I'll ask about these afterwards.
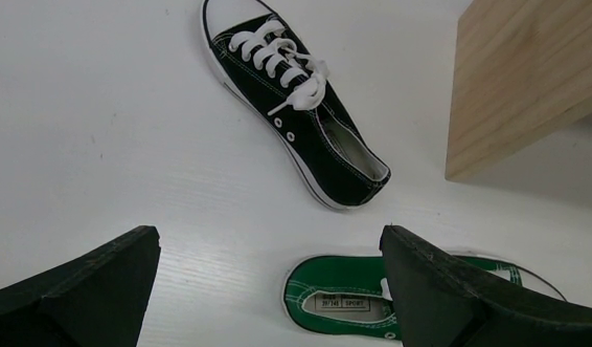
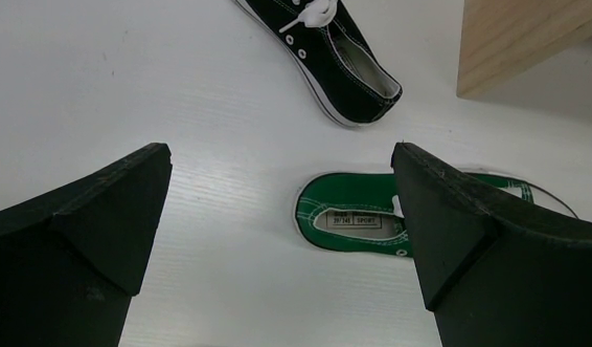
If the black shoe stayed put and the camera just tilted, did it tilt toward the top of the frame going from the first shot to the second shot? No
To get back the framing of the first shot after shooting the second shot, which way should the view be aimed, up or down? Up
